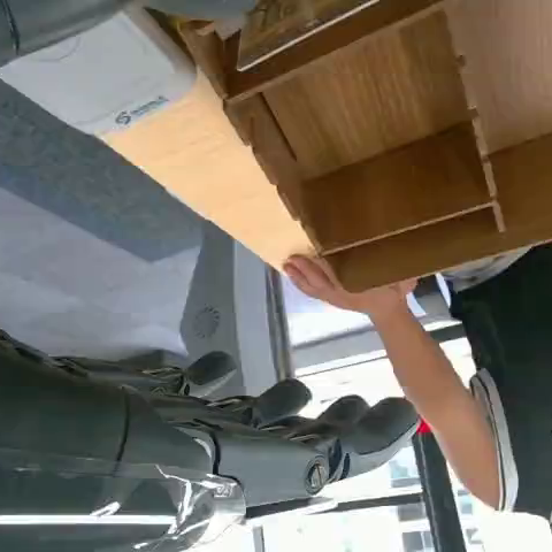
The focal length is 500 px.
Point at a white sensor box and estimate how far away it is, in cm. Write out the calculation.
Location: (89, 69)
Edges: (42, 106), (175, 45)
Apparent size = √((175 − 42)² + (106 − 45)²) = 146 px
True size ≈ 8.3 cm
Depth = focal length × true size ÷ apparent size = 500 × 8.3 ÷ 146 = 28.4 cm
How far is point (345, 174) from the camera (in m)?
0.302
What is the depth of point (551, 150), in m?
0.279
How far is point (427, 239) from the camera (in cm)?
29.3
